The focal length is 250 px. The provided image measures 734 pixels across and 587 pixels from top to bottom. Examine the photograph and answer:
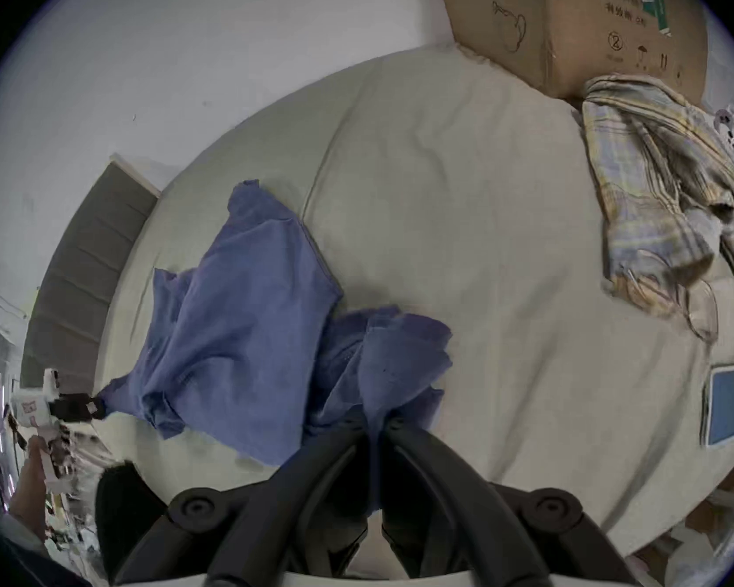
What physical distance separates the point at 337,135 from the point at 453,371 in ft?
1.311

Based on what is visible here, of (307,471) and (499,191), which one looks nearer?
(307,471)

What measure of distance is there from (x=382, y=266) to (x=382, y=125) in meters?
0.267

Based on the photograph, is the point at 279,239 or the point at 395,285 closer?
the point at 395,285

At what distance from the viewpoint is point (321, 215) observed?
0.941ft

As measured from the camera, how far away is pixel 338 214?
27.6 cm

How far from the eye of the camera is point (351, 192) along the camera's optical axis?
11.20 inches

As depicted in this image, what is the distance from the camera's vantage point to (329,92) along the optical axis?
52.4 centimetres

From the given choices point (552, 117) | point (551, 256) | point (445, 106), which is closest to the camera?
point (551, 256)

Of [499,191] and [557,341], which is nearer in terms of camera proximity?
[557,341]

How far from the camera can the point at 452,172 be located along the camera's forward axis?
0.801ft

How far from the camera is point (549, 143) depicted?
0.216m

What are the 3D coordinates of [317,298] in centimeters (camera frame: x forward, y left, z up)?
(22.4, 4.5, -0.4)

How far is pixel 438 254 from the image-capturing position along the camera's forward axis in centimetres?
20.9

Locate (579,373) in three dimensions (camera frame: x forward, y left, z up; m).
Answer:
(0.127, -0.149, -0.054)

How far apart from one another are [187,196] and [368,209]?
665 millimetres

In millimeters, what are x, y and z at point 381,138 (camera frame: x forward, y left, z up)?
(320, -19, 227)

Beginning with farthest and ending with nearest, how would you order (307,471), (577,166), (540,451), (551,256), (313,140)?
(313,140)
(577,166)
(551,256)
(540,451)
(307,471)

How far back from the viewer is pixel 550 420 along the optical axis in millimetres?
122

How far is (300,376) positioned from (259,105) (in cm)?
103.8

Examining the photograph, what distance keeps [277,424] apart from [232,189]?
46.1 cm

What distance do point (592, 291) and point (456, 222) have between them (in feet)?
0.443

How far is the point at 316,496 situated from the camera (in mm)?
51
